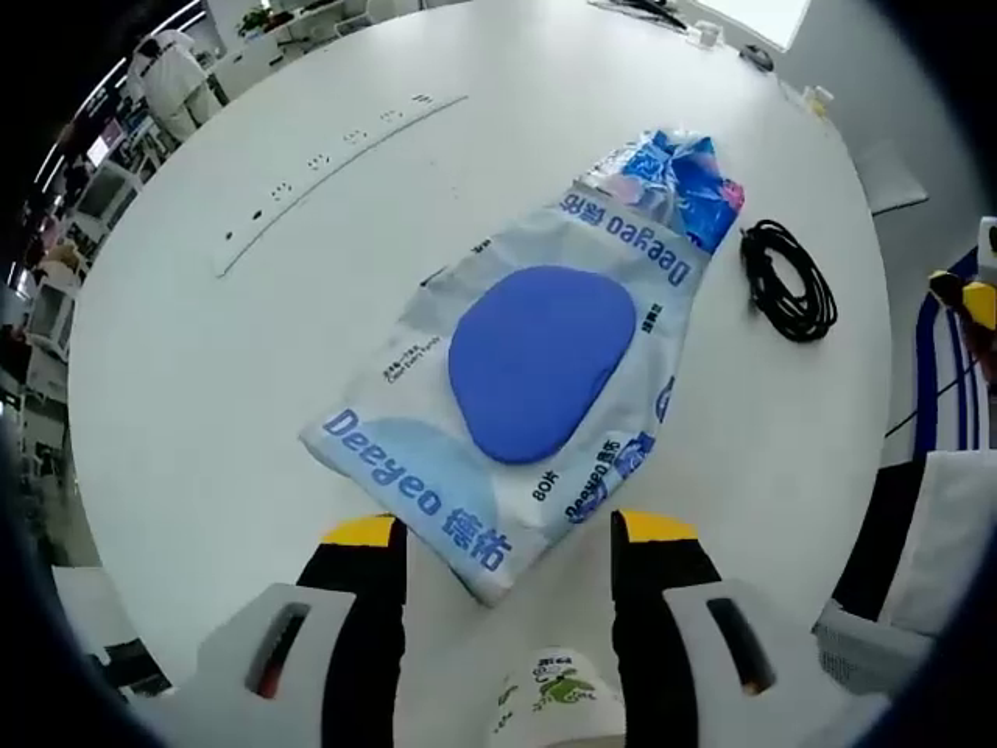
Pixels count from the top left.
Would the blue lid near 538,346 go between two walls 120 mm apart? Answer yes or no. yes
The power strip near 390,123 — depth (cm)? 22.9 cm
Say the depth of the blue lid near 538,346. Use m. 0.156 m
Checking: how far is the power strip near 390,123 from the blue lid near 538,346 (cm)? 26.3 cm
